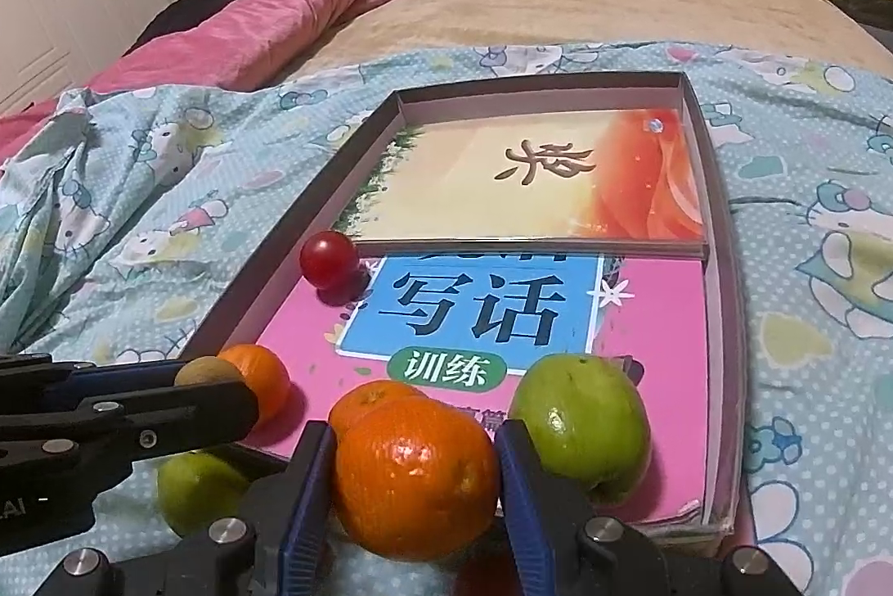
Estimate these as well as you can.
Q1. how far between the green fruit at (580, 408) and the red tomato at (330, 260)
(Unit: inches)
A1. 6.0 in

Q2. How wide is the red tomato at (330, 260) where the fingers would close on it, in inches?
A2. 1.2 in

Q3. closer to camera: the green fruit at (580, 408) or the red tomato at (330, 260)?
A3. the green fruit

